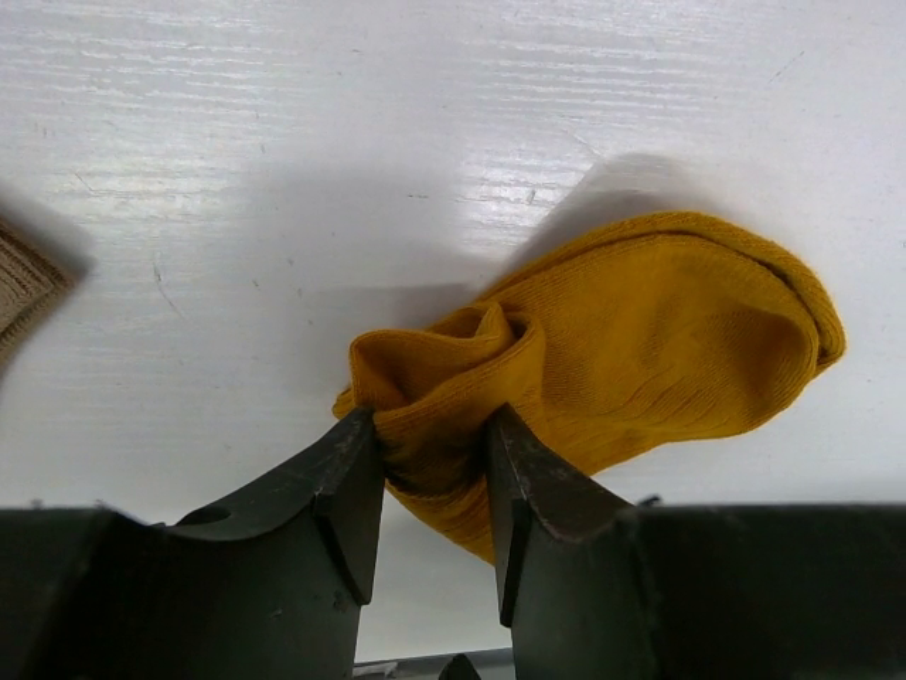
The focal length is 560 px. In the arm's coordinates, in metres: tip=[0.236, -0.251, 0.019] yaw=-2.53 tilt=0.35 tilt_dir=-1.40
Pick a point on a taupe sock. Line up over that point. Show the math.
Taupe sock: at (33, 282)
Where the gripper would land: (435, 408)
Error right in the picture ~ -0.083 m
Error up in the picture ~ 0.045 m
Picture right, in the arm's axes = (cos(yaw), sin(yaw)) = (cos(-2.53), sin(-2.53)) = (-0.819, -0.574)
Picture up, in the arm's axes = (-sin(yaw), cos(yaw)) = (0.574, -0.819)
Move = error right * picture right + error up * picture up = -0.083 * (-0.819, -0.574) + 0.045 * (0.574, -0.819) = (0.094, 0.011) m
New position = tip + move = (0.236, -0.251) + (0.094, 0.011) = (0.330, -0.240) m
Length of the move = sqrt(0.094**2 + 0.011**2) = 0.095 m
Lined up before the move (within 0.02 m)? 0.095 >= 0.02, so no
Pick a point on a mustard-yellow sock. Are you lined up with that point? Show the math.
Mustard-yellow sock: at (671, 326)
Where the gripper would land: (435, 408)
Error right in the picture ~ 0.064 m
Error up in the picture ~ 0.018 m
Picture right, in the arm's axes = (cos(yaw), sin(yaw)) = (cos(-2.53), sin(-2.53)) = (-0.819, -0.574)
Picture up, in the arm's axes = (-sin(yaw), cos(yaw)) = (0.574, -0.819)
Move = error right * picture right + error up * picture up = 0.064 * (-0.819, -0.574) + 0.018 * (0.574, -0.819) = (-0.042, -0.051) m
New position = tip + move = (0.236, -0.251) + (-0.042, -0.051) = (0.194, -0.302) m
Length of the move = sqrt((-0.042)**2 + (-0.051)**2) = 0.066 m
Lined up (within 0.02 m)? 0.066 >= 0.02, so no
